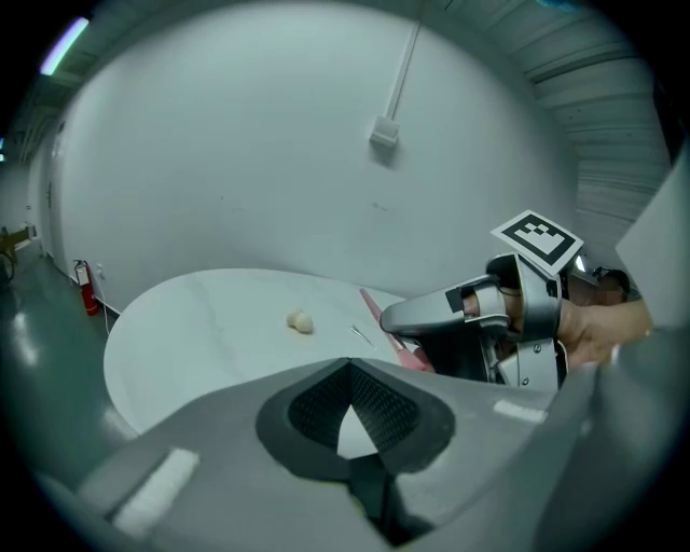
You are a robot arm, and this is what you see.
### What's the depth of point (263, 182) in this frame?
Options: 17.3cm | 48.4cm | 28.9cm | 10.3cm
48.4cm

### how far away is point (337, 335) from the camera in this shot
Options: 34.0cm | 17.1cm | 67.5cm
34.0cm

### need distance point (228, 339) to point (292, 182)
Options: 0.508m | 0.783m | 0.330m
0.508m

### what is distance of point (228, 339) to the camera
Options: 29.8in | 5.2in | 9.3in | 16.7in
9.3in

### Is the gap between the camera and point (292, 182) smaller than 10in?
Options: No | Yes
No

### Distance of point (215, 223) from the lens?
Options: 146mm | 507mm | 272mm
507mm

